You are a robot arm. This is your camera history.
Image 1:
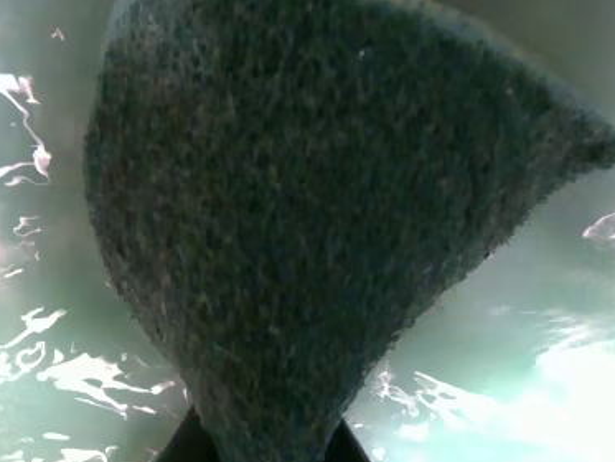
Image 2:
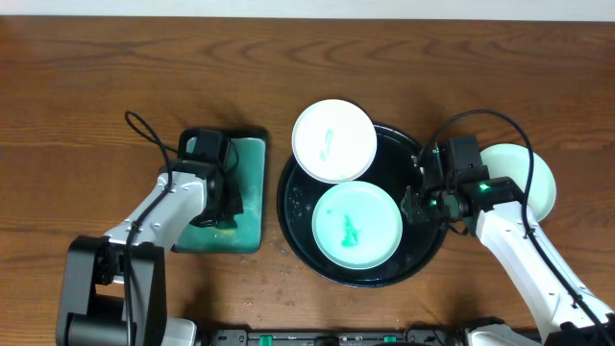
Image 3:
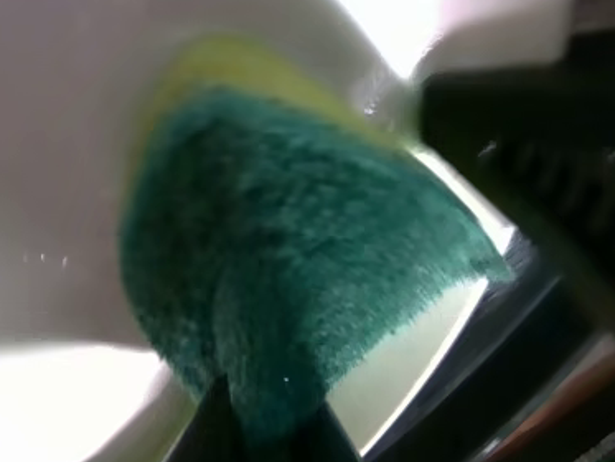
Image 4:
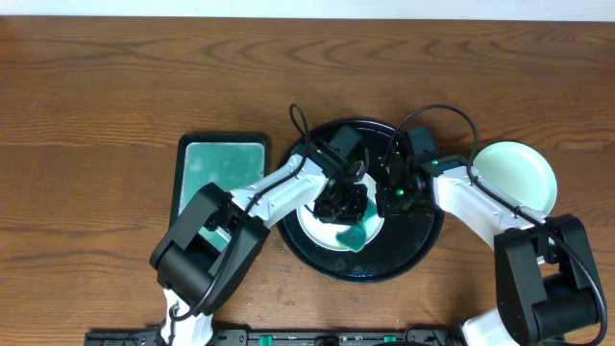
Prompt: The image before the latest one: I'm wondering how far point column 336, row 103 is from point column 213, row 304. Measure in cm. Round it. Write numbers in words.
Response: four centimetres

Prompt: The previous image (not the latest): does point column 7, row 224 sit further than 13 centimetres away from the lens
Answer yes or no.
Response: no

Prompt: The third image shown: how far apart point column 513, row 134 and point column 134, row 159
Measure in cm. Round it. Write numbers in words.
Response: six centimetres

